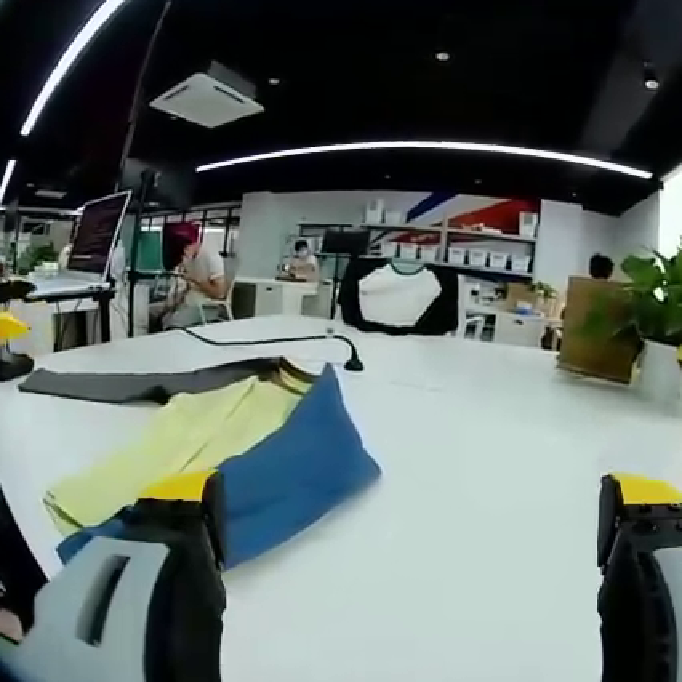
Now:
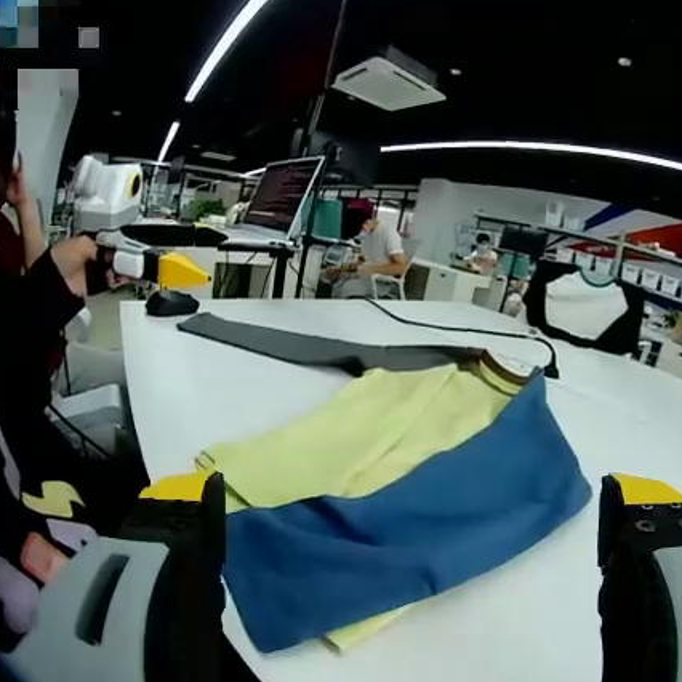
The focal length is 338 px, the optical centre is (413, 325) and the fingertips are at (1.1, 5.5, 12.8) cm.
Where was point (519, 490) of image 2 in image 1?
[304, 477]
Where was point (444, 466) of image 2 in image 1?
[236, 468]
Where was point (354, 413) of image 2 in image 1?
[162, 437]
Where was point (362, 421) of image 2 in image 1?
[168, 443]
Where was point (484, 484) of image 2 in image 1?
[270, 477]
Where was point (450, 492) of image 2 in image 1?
[242, 489]
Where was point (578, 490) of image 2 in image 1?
[363, 467]
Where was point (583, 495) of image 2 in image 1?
[370, 471]
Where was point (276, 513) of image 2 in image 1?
[99, 529]
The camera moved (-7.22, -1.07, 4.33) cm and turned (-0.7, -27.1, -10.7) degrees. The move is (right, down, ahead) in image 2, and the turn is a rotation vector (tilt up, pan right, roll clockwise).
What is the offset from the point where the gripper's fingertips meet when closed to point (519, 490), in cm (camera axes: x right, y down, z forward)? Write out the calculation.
In image 1: (304, 477)
Lens distortion: too large to triangulate
Depth by eye ~ 23.6 cm
Right of the camera ~ 8.4 cm
Down from the camera ~ 13.2 cm
From the fingertips = (right, down, depth) - fingertips = (8.4, 13.2, 23.6) - (1.1, 5.5, 12.8) = (7.3, 7.7, 10.8) cm
Would closing now pinch that exact spot? no
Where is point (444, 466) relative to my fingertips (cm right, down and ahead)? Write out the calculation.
In image 1: (236, 468)
Lens distortion: too large to triangulate
Depth by eye ~ 25.7 cm
Right of the camera ~ 2.5 cm
Down from the camera ~ 11.5 cm
From the fingertips = (right, down, depth) - fingertips = (2.5, 11.5, 25.7) - (1.1, 5.5, 12.8) = (1.4, 6.0, 12.9) cm
Would closing now pinch that exact spot? no
